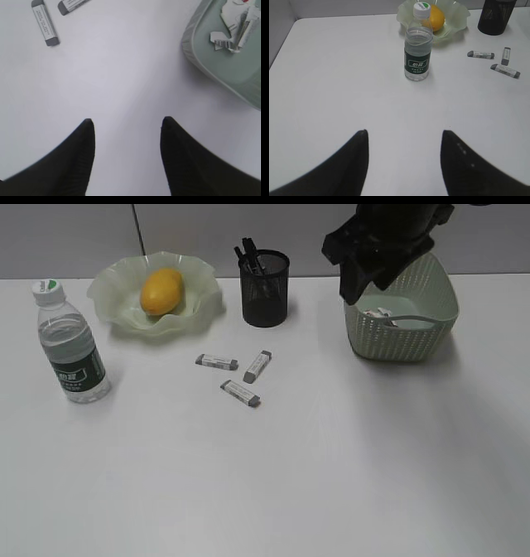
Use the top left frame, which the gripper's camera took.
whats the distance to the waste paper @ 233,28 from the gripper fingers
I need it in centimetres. 23.4 centimetres
